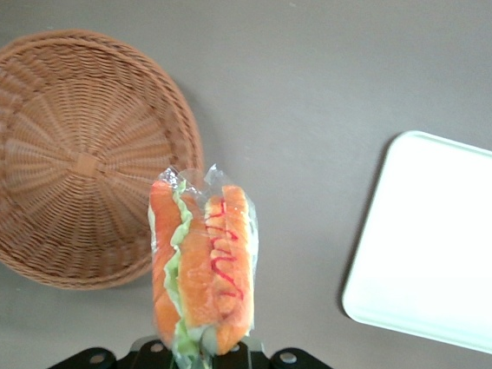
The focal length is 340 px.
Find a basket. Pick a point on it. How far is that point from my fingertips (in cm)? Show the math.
Where the fingertips would meet: pixel (204, 320), depth ≈ 16.3 cm
Basket: pixel (62, 156), depth ≈ 41.6 cm
Ahead = object depth − fingertip depth = 41.6 − 16.3 = 25.3 cm
Right of the fingertips ≈ -19.6 cm
Down from the fingertips ≈ -12.2 cm
Straight-line distance = √(ahead² + right² + down²) = √(25.3² + (-19.6)² + (-12.2)²) = 34.3 cm
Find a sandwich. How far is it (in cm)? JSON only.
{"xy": [203, 266], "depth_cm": 12.2}
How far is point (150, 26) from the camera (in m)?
0.41
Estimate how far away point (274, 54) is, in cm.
42.1
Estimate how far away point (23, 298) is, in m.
0.46
